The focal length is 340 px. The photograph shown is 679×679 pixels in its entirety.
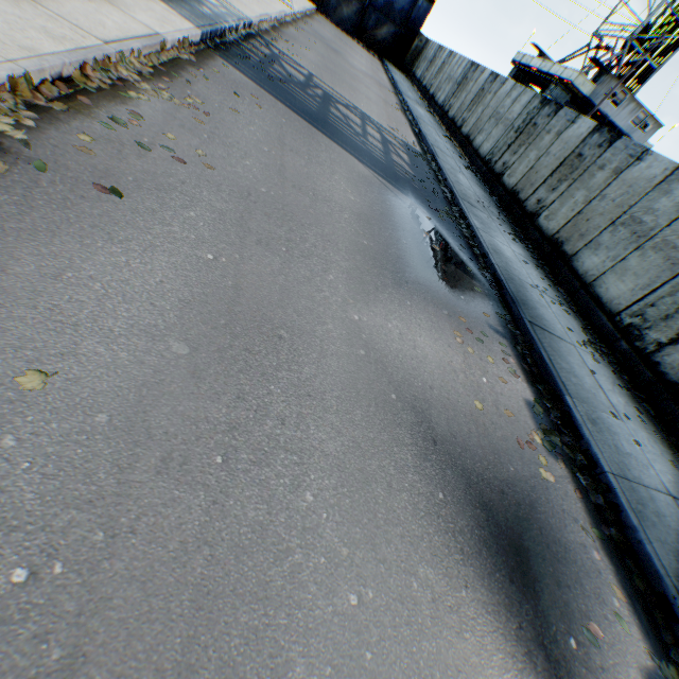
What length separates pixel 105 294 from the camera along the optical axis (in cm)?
255

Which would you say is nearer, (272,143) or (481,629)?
(481,629)

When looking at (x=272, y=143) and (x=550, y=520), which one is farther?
(x=272, y=143)

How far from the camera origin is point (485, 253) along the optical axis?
318 inches

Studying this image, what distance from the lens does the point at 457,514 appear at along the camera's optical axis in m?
2.93

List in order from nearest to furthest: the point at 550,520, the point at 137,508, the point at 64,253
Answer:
1. the point at 137,508
2. the point at 64,253
3. the point at 550,520

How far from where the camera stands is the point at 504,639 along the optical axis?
2.43m

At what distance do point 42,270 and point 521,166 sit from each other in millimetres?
15199

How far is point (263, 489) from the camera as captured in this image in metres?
2.24

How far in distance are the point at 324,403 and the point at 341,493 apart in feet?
2.45

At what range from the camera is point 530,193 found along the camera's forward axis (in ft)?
39.1

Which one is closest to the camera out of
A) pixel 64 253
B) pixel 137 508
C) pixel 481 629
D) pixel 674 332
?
pixel 137 508

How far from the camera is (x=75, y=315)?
2336mm

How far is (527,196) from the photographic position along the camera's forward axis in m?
12.0

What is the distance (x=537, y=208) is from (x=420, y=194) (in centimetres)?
507

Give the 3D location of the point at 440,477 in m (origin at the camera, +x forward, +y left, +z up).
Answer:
(3.09, -0.92, -1.26)

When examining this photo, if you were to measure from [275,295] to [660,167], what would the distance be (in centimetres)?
1029

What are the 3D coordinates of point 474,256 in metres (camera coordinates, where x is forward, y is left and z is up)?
(7.99, -3.18, 1.96)

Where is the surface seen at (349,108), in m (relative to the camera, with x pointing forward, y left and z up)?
(11.38, -0.34, 7.73)

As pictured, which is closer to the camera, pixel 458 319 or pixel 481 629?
pixel 481 629

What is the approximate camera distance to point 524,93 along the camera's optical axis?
1462 centimetres

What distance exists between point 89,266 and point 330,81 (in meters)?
13.8

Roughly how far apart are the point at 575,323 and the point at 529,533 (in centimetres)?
647
